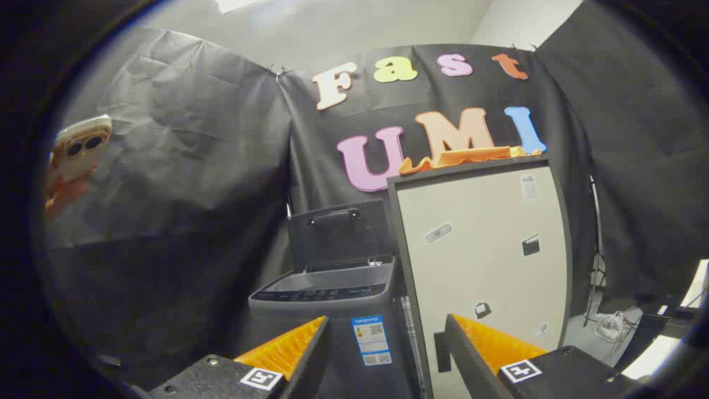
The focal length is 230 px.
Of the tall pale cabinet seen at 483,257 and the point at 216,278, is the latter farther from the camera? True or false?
True
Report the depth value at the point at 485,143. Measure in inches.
32.5
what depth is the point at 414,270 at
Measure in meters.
0.389
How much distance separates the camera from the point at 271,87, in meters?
1.035
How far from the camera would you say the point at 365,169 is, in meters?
0.994
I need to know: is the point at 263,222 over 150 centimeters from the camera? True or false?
False
